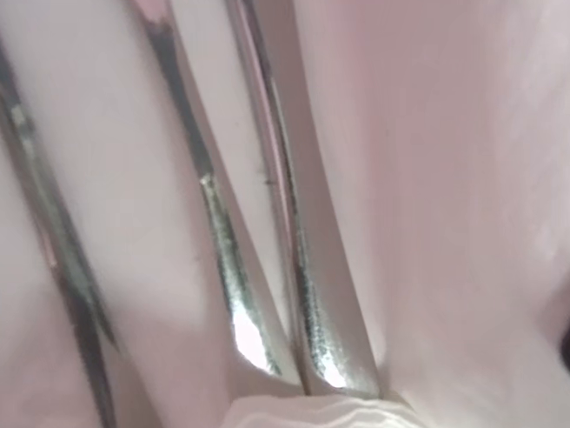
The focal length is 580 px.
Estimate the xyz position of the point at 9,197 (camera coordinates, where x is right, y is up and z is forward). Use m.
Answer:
(-0.038, 0.001, 0.090)

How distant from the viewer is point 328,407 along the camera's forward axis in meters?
0.111

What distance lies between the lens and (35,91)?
91 mm

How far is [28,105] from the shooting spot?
9.1 centimetres

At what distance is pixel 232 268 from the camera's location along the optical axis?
0.106 meters

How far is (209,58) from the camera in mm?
102

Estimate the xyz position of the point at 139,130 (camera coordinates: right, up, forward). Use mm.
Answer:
(-22, 11, 98)

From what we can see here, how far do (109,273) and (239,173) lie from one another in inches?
1.05

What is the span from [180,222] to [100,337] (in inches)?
0.84

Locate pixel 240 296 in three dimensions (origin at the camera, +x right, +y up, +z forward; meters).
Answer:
(-0.008, -0.015, 0.107)

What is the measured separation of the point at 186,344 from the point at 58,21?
0.050m

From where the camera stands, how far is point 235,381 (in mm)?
108

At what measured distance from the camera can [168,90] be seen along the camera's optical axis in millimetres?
99

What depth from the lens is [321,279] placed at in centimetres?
11.5

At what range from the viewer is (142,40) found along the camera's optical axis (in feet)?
0.319
